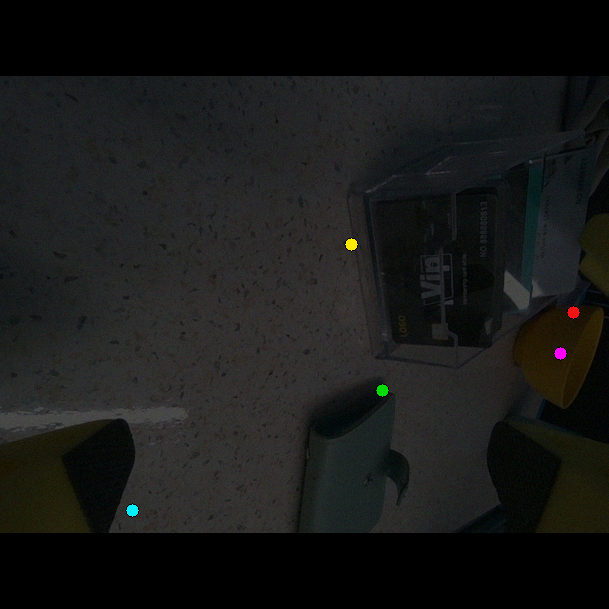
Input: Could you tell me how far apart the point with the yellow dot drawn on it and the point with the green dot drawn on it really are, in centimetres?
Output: approximately 10.9 centimetres
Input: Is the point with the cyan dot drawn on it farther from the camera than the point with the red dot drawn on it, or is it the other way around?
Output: the point with the red dot drawn on it
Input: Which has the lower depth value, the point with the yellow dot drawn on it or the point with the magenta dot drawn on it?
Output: the point with the yellow dot drawn on it
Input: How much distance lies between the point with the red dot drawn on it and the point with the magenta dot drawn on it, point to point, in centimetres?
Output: approximately 5.0 centimetres
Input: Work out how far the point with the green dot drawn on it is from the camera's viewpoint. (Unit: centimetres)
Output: approximately 24.8 centimetres
